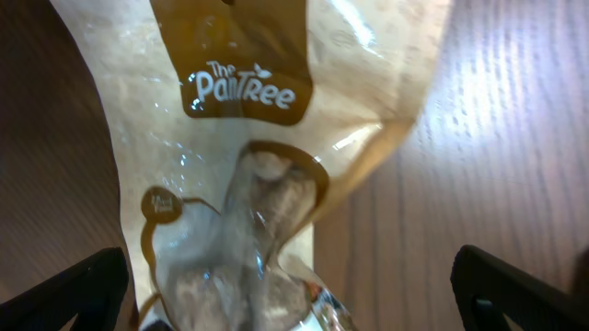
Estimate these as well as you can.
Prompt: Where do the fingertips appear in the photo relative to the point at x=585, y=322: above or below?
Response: above

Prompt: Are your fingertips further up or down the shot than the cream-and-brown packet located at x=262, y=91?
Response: down

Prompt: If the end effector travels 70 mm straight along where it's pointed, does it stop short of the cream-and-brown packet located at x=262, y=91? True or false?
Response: false

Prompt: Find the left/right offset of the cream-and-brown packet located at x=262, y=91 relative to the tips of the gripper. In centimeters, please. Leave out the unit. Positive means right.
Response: -1.2

